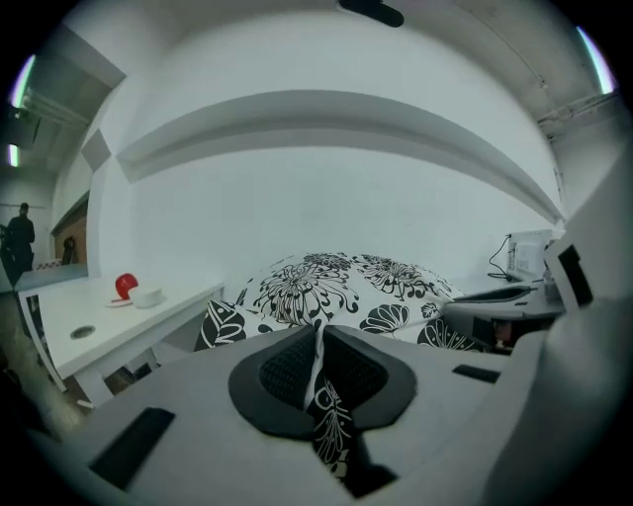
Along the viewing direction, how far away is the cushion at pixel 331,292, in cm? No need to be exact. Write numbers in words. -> thirteen centimetres
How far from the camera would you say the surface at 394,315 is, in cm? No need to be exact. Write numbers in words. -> thirteen centimetres
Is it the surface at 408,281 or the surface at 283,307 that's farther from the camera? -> the surface at 408,281
